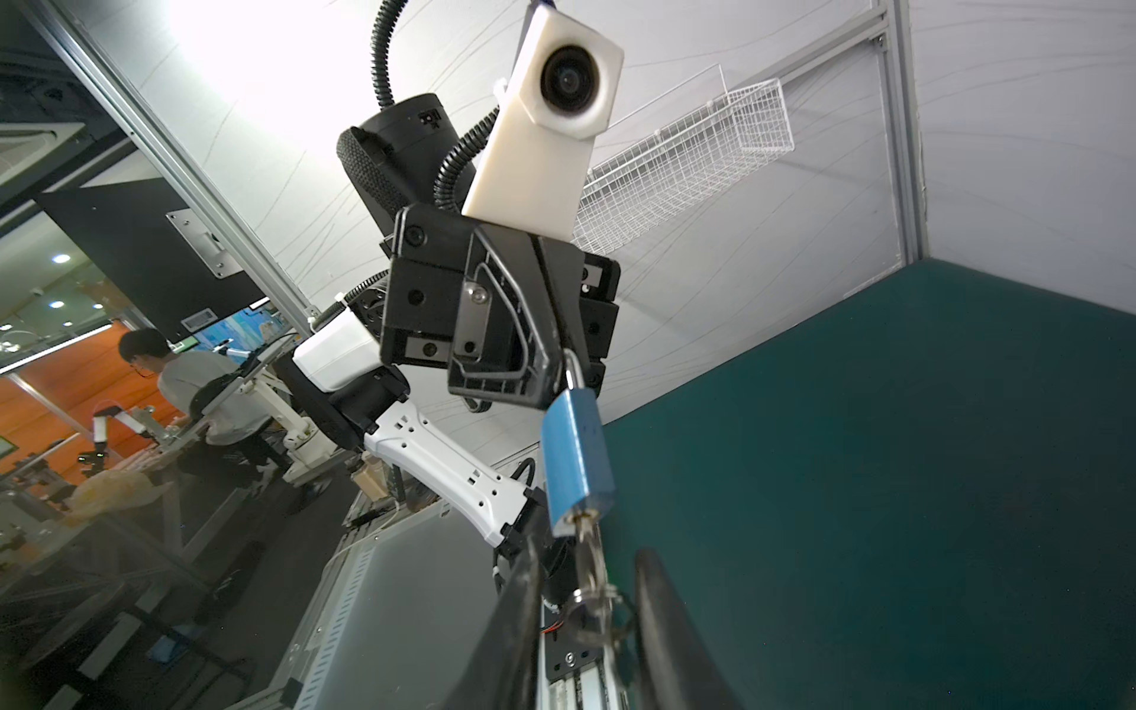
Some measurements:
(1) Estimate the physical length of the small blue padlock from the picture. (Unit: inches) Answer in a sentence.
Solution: It's about 1.5in long.
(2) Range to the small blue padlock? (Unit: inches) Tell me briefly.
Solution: 3.4in from the camera.
